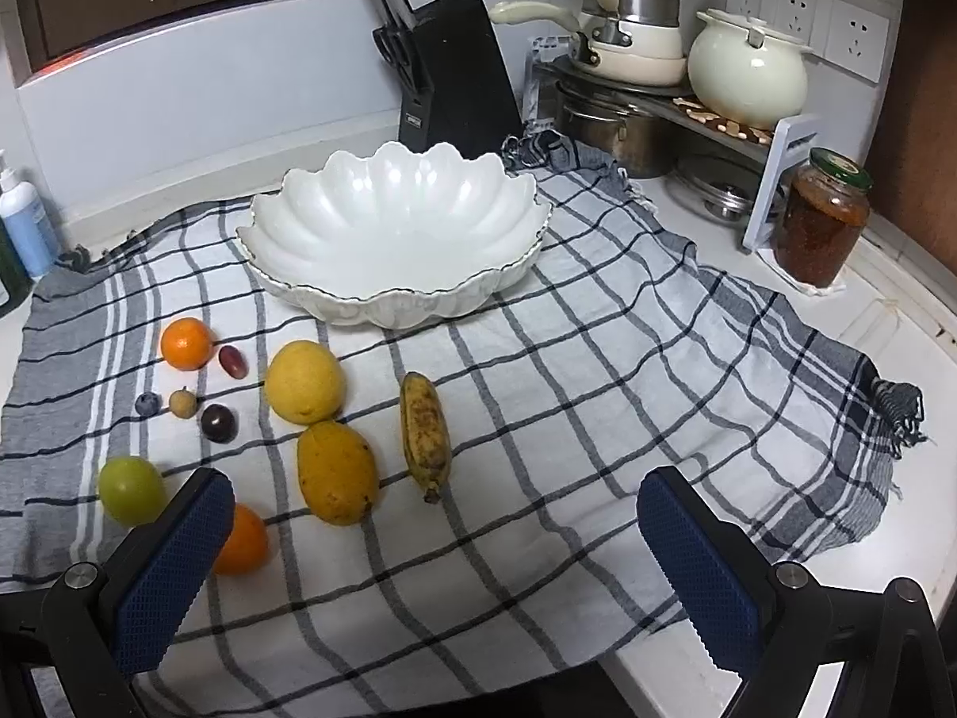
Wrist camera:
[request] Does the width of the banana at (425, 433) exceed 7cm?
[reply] nope
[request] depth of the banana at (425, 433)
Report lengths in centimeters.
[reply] Around 30.4cm.
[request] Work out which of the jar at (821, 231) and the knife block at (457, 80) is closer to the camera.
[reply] The jar is closer.
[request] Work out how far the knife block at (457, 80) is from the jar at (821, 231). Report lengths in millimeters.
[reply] They're about 465mm apart.
